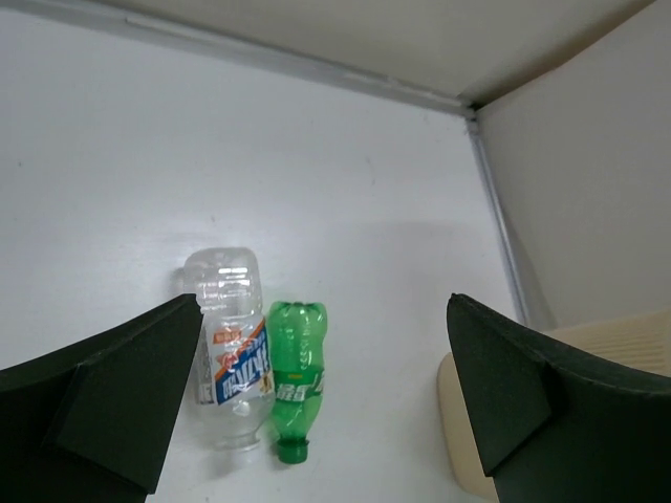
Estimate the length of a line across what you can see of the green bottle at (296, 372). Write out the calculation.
Physical span ≈ 15.7 cm
Opposite edges: (296, 303), (296, 463)
Span in pixels = 463 − 303 = 160 px
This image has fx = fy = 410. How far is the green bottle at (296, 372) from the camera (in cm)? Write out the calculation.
Depth = focal length × physical span ÷ span in pixels = 410 × 15.7 ÷ 160 = 40.2 cm
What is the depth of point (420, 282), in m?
0.59
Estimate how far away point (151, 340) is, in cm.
11.2
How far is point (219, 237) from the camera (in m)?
0.44
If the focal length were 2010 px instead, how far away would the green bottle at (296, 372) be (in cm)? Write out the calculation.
Depth = focal length × physical span ÷ span in pixels = 2010 × 15.7 ÷ 160 = 197.2 cm
